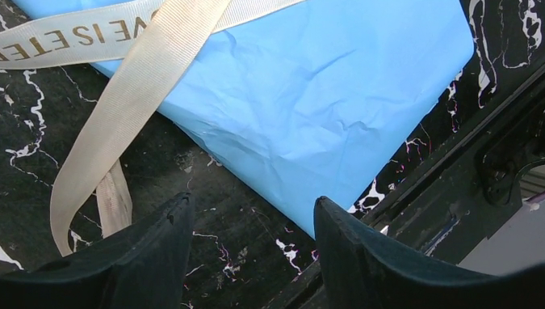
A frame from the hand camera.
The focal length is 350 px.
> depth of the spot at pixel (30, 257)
0.193 m.
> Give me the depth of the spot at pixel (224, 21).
0.168 m.
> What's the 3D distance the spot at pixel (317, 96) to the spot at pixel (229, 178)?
I'd say 0.085 m.
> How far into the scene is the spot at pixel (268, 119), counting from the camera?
The depth is 0.189 m.
